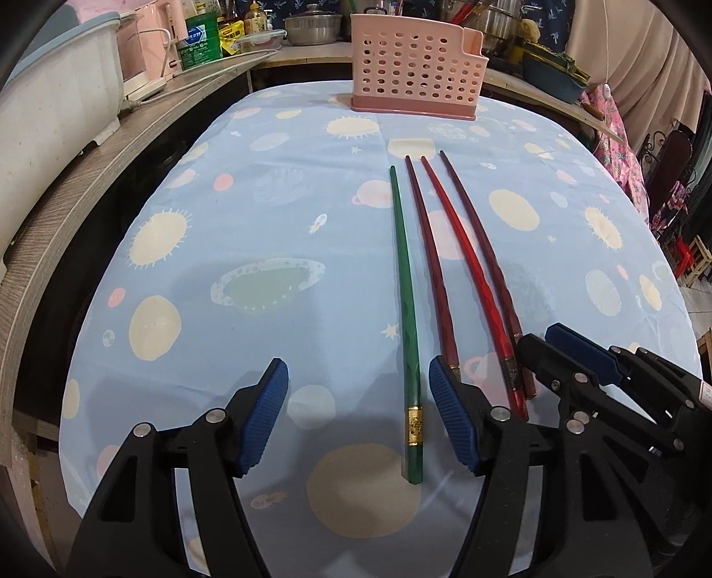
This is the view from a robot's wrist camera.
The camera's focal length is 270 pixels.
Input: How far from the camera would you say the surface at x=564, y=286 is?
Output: 16.8 cm.
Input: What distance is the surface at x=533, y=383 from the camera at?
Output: 12.8 cm.
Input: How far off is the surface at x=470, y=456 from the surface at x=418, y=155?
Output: 26.1 cm.
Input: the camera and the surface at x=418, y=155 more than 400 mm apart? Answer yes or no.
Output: No.
